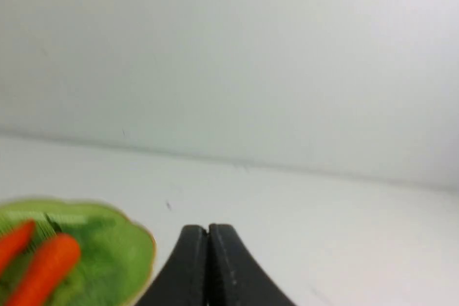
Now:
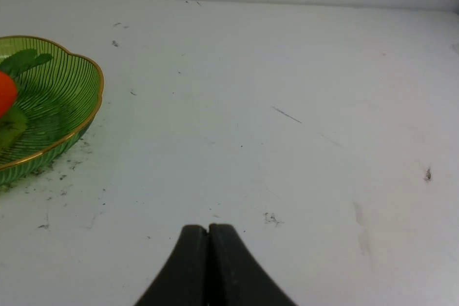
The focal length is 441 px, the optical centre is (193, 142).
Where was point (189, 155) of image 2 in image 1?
hidden
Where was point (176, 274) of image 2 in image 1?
on the gripper
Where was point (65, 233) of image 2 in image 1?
out of view
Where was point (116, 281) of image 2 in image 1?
out of view
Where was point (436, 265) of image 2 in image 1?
out of view
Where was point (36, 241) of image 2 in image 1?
out of view
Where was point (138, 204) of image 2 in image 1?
out of view
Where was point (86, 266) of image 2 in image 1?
out of view
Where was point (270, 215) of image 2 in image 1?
out of view
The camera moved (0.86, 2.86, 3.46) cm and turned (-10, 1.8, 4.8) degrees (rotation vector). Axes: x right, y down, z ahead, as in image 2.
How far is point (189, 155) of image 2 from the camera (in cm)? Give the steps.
Same point in image 1: hidden, so can't triangulate
Depth ≈ 38.6 cm
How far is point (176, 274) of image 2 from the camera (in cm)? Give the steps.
Same point in image 1: it moves with the camera, so can't triangulate
Depth ≈ 8.8 cm
